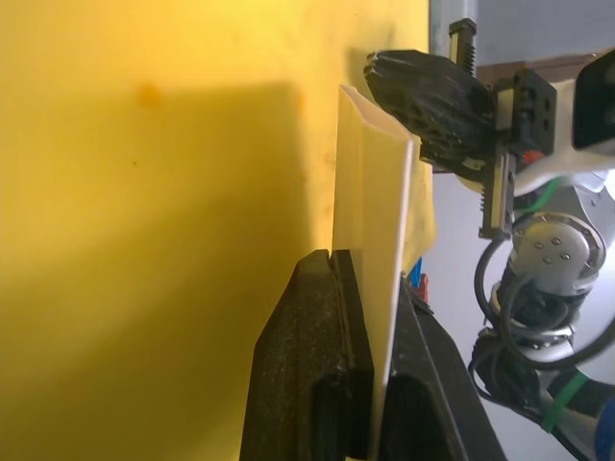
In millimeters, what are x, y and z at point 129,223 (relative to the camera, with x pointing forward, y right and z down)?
(69, -32, -2)

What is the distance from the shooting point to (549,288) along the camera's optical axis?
0.279 meters

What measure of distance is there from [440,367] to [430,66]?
5.45 inches

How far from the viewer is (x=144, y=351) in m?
0.071

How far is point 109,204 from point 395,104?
0.129m

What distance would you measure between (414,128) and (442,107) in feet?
0.047

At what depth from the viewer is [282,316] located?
71 millimetres

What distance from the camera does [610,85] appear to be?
156 mm

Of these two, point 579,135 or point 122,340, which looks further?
point 579,135

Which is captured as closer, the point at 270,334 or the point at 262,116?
the point at 270,334

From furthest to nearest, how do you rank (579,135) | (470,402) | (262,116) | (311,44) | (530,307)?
(530,307) > (579,135) > (311,44) > (262,116) > (470,402)

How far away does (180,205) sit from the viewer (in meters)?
0.078

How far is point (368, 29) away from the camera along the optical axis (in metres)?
0.183

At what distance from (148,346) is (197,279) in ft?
0.052

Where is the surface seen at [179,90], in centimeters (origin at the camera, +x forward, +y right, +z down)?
(7.7, -2.6, -2.9)

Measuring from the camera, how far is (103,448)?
0.218ft

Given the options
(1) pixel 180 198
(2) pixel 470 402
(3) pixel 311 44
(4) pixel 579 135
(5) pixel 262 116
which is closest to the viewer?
(2) pixel 470 402

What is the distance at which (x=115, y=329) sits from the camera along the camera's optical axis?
0.067 meters

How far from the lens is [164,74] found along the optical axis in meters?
0.074

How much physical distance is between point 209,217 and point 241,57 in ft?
0.137

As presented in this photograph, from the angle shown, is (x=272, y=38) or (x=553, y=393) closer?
(x=272, y=38)

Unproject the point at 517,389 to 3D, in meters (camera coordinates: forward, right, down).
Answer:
(0.315, 0.177, 0.132)

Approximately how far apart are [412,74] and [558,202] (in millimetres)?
157
